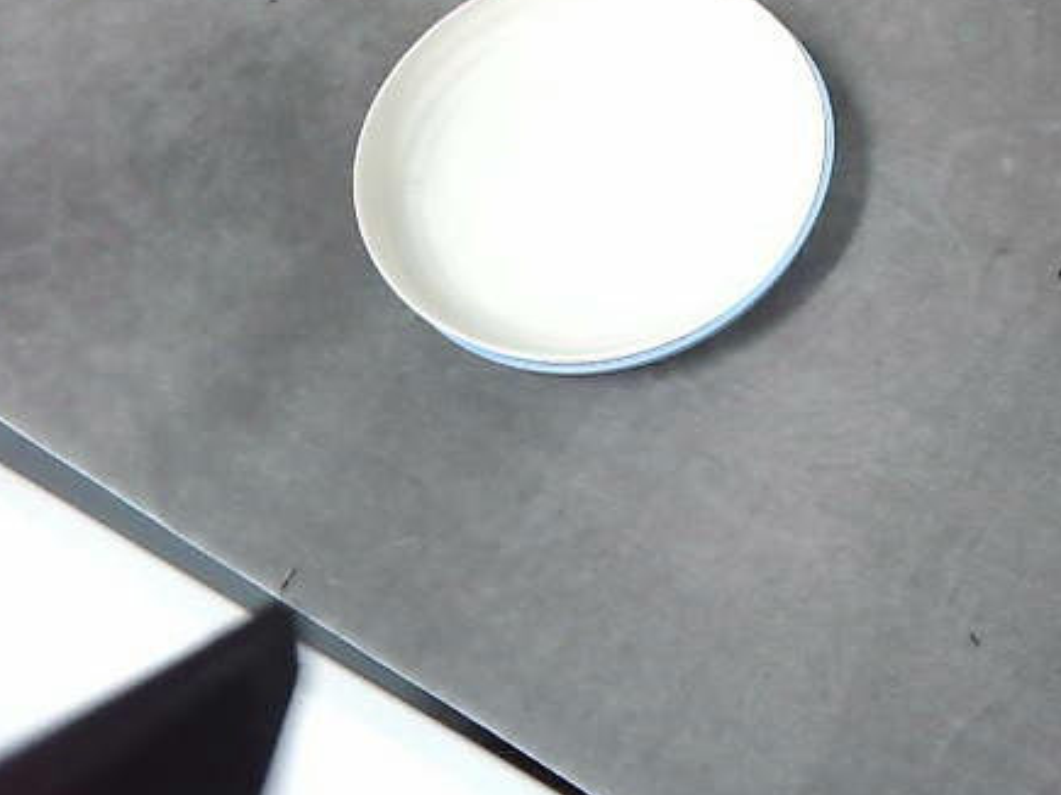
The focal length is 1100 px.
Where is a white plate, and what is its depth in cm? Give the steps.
Pixel: (591, 157)
Edges: (432, 326), (754, 3)
Apparent span = sqrt((754 - 432)**2 + (326 - 3)**2) = 456 px
Real span ~ 19.7 cm
Depth = focal length * real span / apparent span = 1100 * 19.7 / 456 = 47.5 cm
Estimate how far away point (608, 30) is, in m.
0.51
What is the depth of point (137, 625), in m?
0.45
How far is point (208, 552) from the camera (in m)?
0.46
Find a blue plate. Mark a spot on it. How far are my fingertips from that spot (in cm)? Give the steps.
Where the fingertips would meet: pixel (704, 633), depth ~ 12.3 cm
Blue plate: pixel (789, 247), depth ~ 44.1 cm
Ahead = object depth - fingertip depth = 44.1 - 12.3 = 31.8 cm
Right of the fingertips ~ 3.7 cm
Down from the fingertips ~ -7.9 cm
Straight-line distance = sqrt(ahead**2 + right**2 + down**2) = sqrt(31.8**2 + 3.7**2 + (-7.9)**2) = 33.0 cm
